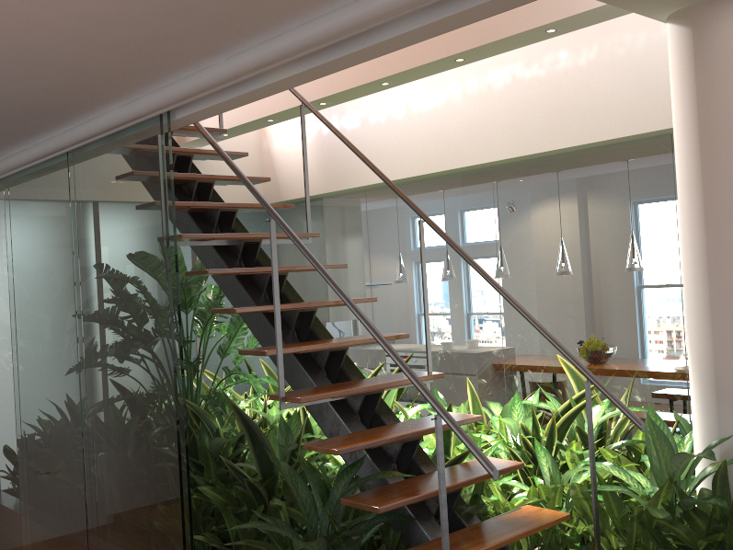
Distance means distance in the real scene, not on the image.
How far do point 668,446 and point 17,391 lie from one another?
3.36m

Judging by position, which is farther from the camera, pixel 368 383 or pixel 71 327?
pixel 71 327

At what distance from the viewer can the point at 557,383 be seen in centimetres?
480

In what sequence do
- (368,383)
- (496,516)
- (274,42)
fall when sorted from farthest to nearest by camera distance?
(368,383), (496,516), (274,42)

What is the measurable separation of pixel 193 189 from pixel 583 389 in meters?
2.21

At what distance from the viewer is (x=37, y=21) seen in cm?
220

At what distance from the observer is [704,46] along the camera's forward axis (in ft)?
10.1

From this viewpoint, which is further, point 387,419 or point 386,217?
point 386,217

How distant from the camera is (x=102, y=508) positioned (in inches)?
146

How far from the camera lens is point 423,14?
217 centimetres

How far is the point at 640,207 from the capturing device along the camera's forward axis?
4.35 metres

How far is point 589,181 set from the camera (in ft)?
15.0

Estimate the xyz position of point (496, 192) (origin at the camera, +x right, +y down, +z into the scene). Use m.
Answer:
(0.81, -0.51, 5.08)

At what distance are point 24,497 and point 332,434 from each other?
2.19 metres

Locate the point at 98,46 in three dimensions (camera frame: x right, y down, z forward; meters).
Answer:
(-0.80, -0.69, 2.45)

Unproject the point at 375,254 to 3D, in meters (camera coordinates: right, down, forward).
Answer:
(0.07, -0.15, 5.94)

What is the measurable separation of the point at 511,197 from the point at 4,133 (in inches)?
112

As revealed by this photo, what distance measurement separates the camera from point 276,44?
94.4 inches

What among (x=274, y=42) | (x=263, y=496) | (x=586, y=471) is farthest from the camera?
(x=586, y=471)

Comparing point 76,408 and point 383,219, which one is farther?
point 383,219

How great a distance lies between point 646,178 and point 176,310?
2582 millimetres

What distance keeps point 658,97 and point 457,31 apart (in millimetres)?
1070

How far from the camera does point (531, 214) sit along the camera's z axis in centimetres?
489
